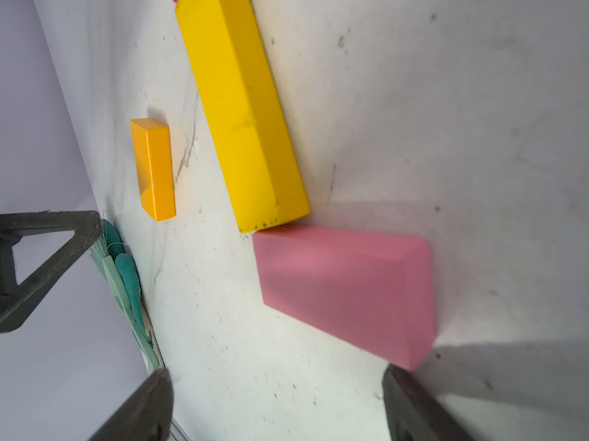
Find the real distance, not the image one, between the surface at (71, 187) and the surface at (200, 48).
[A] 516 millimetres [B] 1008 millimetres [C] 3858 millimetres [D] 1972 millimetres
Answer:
A
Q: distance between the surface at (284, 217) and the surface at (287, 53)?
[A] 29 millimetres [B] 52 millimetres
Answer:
B
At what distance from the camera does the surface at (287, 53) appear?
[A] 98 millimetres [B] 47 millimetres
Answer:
A
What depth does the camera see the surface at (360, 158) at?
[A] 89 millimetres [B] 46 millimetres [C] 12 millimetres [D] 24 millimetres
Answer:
A
